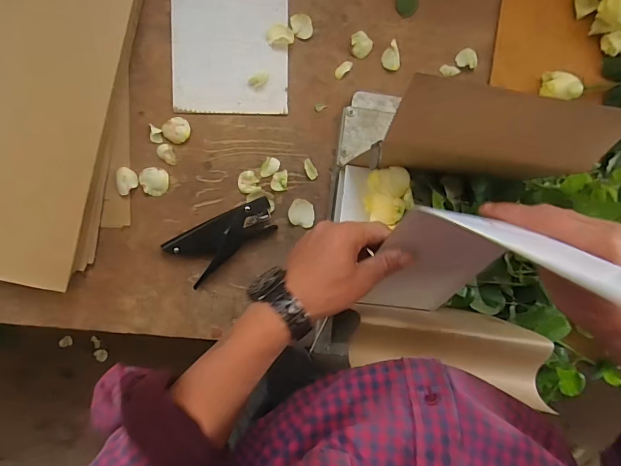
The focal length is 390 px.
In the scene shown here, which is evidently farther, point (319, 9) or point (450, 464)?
point (319, 9)

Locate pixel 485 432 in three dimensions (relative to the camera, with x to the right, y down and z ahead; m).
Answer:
(0.122, 0.140, 0.284)

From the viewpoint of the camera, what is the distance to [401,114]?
1.164 ft

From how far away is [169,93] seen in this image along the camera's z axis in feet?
1.682

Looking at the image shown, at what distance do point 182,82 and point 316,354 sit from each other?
41.3cm

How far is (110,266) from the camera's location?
20.40 inches

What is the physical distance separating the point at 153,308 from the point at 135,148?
0.727 ft

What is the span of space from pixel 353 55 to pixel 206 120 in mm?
223

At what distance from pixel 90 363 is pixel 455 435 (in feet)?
4.112

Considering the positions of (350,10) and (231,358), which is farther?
(350,10)

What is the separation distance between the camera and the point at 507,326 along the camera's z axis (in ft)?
1.509

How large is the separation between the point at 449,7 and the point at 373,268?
0.429m

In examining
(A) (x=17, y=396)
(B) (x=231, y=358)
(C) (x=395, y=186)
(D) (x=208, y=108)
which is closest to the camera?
(B) (x=231, y=358)

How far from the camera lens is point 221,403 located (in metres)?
0.300

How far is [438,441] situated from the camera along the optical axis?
0.267m

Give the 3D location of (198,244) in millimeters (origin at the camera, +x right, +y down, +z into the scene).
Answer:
(-150, 15, 511)

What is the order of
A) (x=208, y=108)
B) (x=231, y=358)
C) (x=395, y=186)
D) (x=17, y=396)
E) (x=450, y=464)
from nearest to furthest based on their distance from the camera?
1. (x=450, y=464)
2. (x=231, y=358)
3. (x=395, y=186)
4. (x=208, y=108)
5. (x=17, y=396)

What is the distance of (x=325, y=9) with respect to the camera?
1.758 feet

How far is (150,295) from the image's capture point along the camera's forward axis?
52.6 centimetres

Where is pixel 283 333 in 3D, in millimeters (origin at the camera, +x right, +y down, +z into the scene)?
(-23, 83, 322)

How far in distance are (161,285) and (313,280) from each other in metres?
0.287

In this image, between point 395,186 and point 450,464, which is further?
point 395,186

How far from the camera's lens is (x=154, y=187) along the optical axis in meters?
0.512
